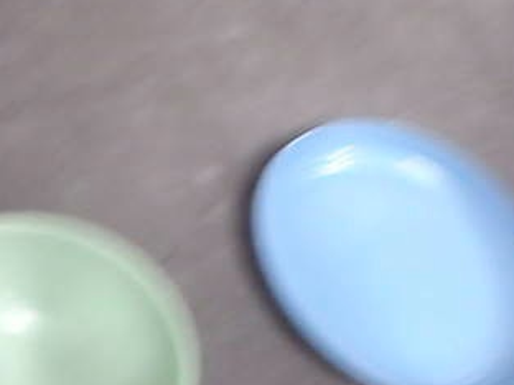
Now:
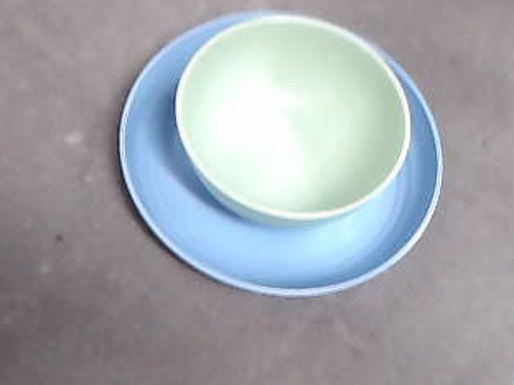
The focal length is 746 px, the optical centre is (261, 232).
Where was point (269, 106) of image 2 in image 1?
[396, 215]
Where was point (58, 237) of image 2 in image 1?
[166, 259]
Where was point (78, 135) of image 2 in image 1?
[209, 176]
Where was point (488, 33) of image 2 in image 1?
out of view
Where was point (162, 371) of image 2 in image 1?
out of view
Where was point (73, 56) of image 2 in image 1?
[223, 107]
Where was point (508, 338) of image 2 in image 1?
out of view
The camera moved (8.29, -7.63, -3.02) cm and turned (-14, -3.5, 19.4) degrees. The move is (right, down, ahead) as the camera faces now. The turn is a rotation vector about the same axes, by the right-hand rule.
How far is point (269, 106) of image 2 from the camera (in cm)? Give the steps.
Match in image 1: (396, 215)
Lens distortion: small
With the camera's turn undone = (396, 215) rotated by (14, 3.5, -19.4) degrees = (404, -25)
Shift in x = 404 - 269 = 135 px
Pixels from centre = 404 - 261 = 143 px
Depth = (focal length × move right - pixels from centre × move ahead) / shift = (746 × 8.29 - 143 × (-3.02)) / 135 = (6184.34 - (-431.86)) / 135 = 6616.2 / 135 = 49.0 cm
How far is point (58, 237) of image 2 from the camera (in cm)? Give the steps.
Match in image 1: (166, 259)
Lens distortion: small
With the camera's turn undone = (166, 259) rotated by (14, 3.5, -19.4) degrees = (194, 101)
Shift in x = 194 - 58 = 136 px
Pixels from centre = 194 - 261 = -67 px
Depth = (focal length × move right - pixels from centre × move ahead) / shift = (746 × 8.29 - (-67) × (-3.02)) / 136 = (6184.34 - 202.34) / 136 = 5982 / 136 = 44.0 cm
